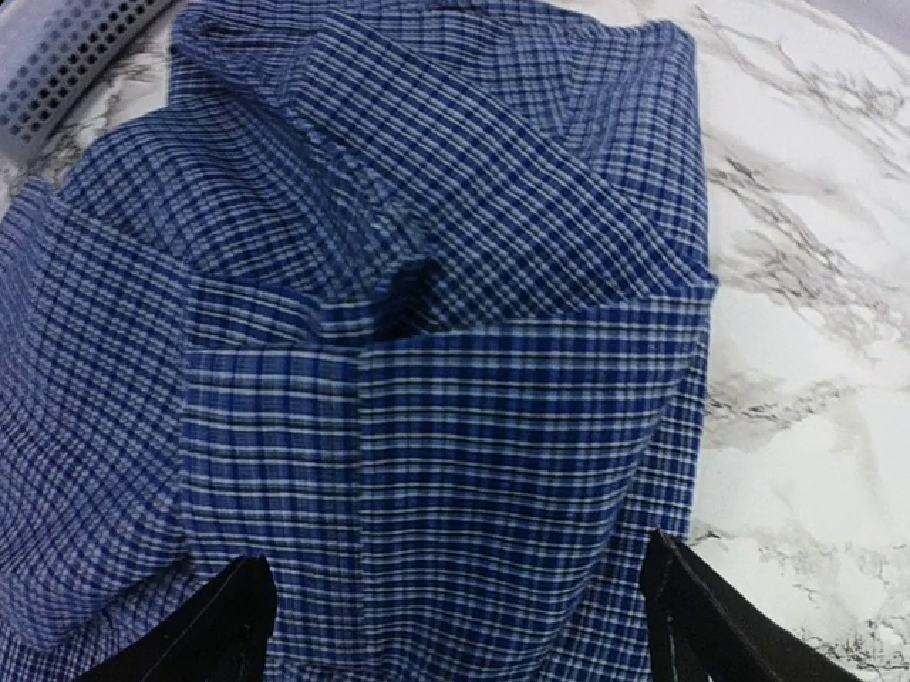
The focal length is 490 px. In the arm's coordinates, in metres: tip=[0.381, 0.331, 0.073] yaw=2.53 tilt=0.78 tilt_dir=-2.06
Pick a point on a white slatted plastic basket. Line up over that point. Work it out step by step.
White slatted plastic basket: at (57, 57)
Going straight down, the gripper lands at: (462, 565)
Error right in the picture ≈ -0.260 m
Error up in the picture ≈ 0.271 m
Picture right, in the arm's axes = (cos(yaw), sin(yaw)) = (cos(2.53), sin(2.53)) = (-0.819, 0.574)
Picture up, in the arm's axes = (-sin(yaw), cos(yaw)) = (-0.574, -0.819)
Move = error right × picture right + error up × picture up = -0.260 × (-0.819, 0.574) + 0.271 × (-0.574, -0.819) = (0.057, -0.371) m
Target = tip + move = (0.381, 0.331) + (0.057, -0.371) = (0.438, -0.040) m
Length of the move = √(0.057² + (-0.371)²) = 0.375 m
Lined up to begin with (within 0.02 m)? 0.375 ≥ 0.02, so no
